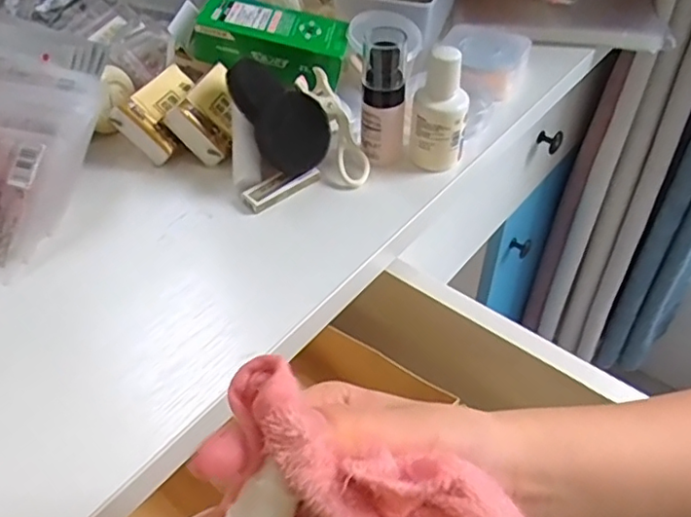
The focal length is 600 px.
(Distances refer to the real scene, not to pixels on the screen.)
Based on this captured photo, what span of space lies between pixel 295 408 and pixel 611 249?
2.756 ft

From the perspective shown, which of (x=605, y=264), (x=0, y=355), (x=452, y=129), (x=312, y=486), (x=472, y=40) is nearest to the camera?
(x=312, y=486)

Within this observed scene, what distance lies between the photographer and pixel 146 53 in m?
0.552

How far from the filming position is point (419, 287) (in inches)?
18.06

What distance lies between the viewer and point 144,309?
16.72 inches

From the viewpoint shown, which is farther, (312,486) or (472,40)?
(472,40)

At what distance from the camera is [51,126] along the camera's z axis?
0.432m

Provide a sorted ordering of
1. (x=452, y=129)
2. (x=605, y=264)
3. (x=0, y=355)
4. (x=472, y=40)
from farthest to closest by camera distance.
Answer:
(x=605, y=264) → (x=472, y=40) → (x=452, y=129) → (x=0, y=355)

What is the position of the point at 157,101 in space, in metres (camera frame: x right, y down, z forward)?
(-0.151, -0.125, 0.482)

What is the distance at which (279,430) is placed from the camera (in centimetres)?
16.2

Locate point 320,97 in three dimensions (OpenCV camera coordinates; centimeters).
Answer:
(-2.0, -13.1, 49.1)

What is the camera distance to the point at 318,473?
6.46 inches

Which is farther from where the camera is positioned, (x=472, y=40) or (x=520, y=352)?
(x=472, y=40)

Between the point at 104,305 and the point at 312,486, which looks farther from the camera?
the point at 104,305

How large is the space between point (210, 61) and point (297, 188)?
0.144m

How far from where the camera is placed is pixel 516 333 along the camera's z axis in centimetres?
42.8

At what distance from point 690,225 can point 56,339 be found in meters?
0.810

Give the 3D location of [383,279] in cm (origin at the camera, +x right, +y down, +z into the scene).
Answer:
(3.0, 1.7, 47.8)

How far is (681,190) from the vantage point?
0.798 metres

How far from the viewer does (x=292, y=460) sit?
163 millimetres

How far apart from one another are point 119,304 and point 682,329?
41.41 inches

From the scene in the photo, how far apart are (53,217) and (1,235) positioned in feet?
0.120

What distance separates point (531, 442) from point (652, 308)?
0.840 meters
